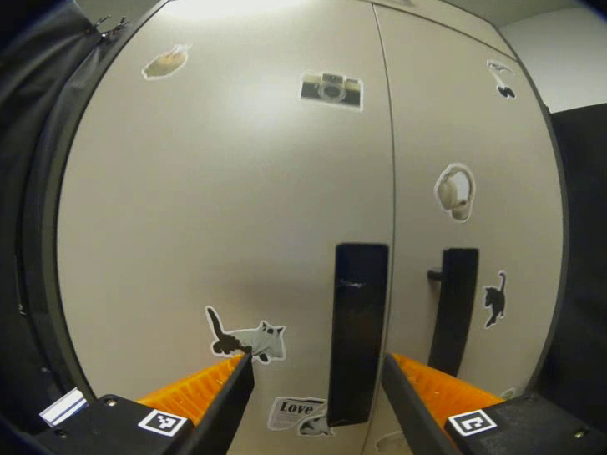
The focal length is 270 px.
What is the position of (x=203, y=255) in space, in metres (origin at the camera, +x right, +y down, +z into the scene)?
(-0.066, 0.020, 0.165)

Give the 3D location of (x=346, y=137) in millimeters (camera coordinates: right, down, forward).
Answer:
(31, -76, 185)

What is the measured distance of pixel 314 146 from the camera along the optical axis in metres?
0.181

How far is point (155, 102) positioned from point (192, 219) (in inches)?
4.62

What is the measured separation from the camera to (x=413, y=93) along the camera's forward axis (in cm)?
20.0

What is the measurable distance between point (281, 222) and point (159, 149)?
11.0 centimetres

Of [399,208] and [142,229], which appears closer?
[142,229]

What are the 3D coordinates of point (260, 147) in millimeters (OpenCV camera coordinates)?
(-30, -63, 176)

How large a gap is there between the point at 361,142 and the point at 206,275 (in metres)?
0.152

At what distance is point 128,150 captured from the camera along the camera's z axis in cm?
16.3

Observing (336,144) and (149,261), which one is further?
(336,144)

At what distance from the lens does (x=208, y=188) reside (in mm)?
169

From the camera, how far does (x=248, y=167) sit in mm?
174

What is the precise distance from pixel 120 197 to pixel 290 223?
0.419 ft

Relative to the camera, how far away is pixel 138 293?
0.512ft

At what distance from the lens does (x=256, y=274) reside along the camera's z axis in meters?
0.169

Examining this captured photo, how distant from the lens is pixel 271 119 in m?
0.179

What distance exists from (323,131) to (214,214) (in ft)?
0.333

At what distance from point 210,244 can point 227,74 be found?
153 mm

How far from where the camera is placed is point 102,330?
0.490ft

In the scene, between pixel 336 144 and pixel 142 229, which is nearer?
pixel 142 229
